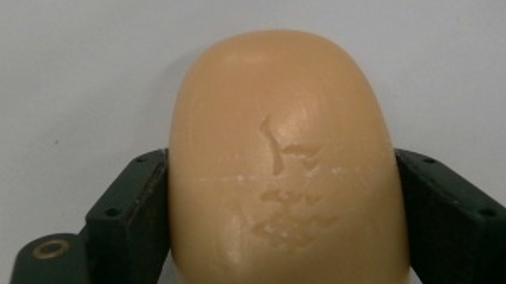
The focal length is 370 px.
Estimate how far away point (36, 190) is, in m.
0.110
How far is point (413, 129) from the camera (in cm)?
11.8
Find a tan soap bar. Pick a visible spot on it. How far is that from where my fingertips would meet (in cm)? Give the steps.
Where the fingertips would meet: pixel (273, 178), depth ≈ 11.4 cm
Tan soap bar: pixel (290, 251), depth ≈ 7.1 cm
Ahead = object depth − fingertip depth = 7.1 − 11.4 = -4.3 cm
Right of the fingertips ≈ 0.0 cm
Down from the fingertips ≈ 1.1 cm
Distance = √(ahead² + right² + down²) = √((-4.3)² + 0.0² + 1.1²) = 4.4 cm
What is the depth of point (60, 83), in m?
0.120
